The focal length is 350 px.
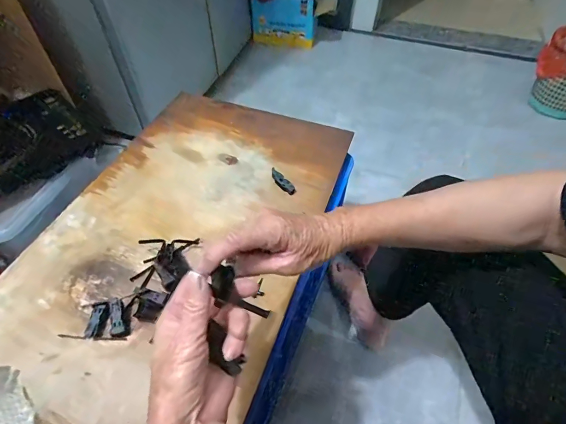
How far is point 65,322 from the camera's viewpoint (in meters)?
0.451

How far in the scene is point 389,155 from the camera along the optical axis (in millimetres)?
1101

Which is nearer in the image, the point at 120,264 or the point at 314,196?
the point at 120,264

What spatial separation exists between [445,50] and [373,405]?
54.49 inches

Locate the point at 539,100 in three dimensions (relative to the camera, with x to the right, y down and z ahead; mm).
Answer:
(841, -367, 1135)

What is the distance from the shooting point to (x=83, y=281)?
48.9 centimetres

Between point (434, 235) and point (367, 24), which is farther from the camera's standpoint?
point (367, 24)

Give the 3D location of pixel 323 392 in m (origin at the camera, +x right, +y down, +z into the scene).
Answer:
(0.081, 0.363, 0.696)

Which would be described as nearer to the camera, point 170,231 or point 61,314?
point 61,314

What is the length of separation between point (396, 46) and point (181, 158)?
1.257 meters

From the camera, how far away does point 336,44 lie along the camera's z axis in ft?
5.072

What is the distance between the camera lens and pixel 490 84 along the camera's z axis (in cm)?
127.4

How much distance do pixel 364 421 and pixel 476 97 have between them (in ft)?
3.798

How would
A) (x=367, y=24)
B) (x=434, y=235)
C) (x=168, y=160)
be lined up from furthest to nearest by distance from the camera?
(x=367, y=24)
(x=168, y=160)
(x=434, y=235)

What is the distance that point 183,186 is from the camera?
23.82 inches

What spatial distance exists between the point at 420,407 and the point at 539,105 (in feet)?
3.437

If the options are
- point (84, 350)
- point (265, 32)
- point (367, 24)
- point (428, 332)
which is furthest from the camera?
point (367, 24)

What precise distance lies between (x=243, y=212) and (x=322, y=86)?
1025mm

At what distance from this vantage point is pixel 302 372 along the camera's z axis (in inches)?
28.25

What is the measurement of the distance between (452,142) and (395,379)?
0.836 metres

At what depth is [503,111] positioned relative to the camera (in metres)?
1.208

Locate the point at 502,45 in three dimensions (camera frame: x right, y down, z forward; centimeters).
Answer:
(89.6, -67.8, 141.1)

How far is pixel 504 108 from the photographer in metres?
1.211
